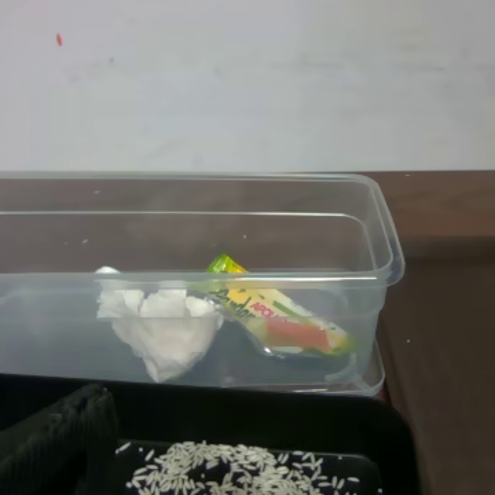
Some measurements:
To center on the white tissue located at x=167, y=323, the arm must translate left.
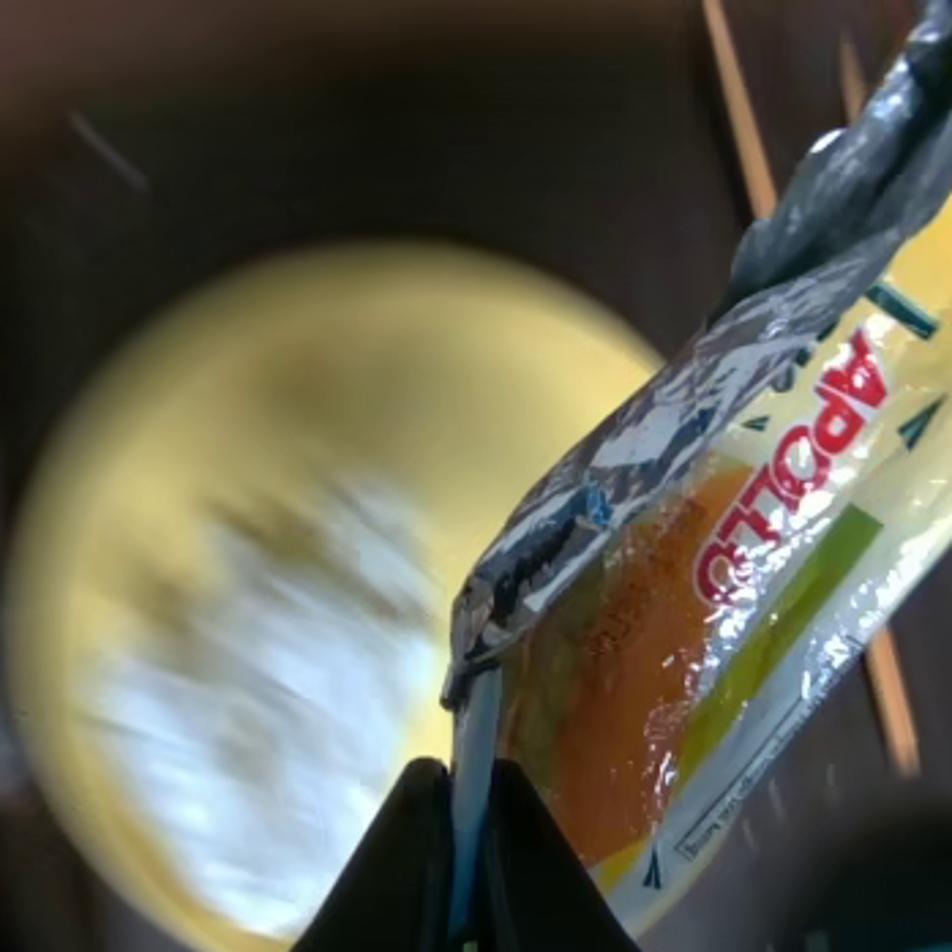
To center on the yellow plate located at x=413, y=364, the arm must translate left.
